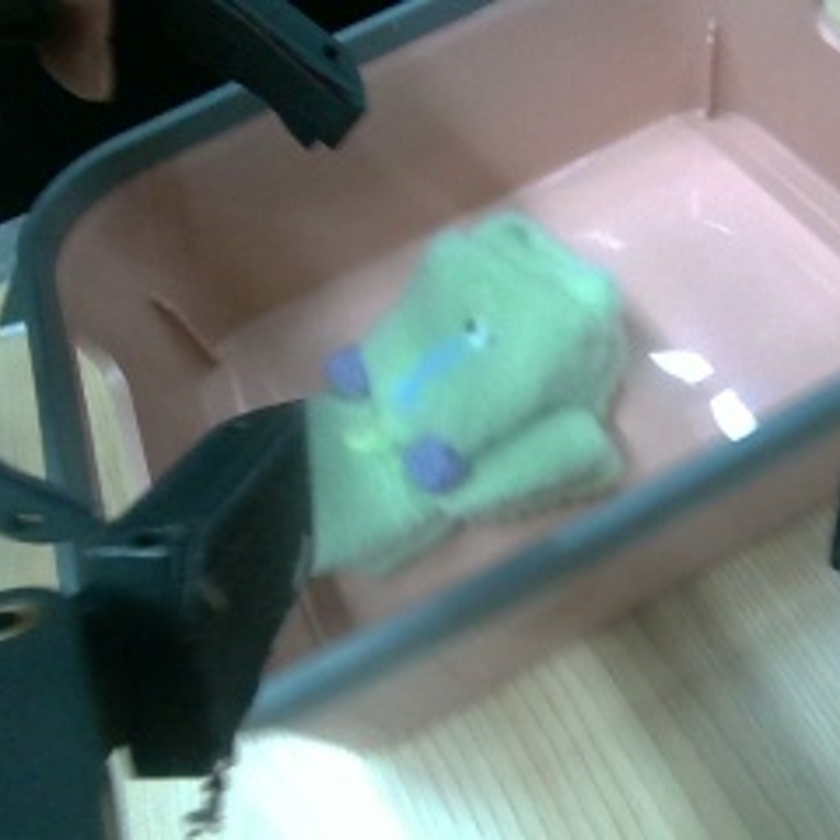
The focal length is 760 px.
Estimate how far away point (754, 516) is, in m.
0.20
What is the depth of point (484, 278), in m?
0.23
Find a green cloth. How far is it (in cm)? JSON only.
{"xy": [460, 411], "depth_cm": 21.1}
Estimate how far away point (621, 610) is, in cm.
21.3
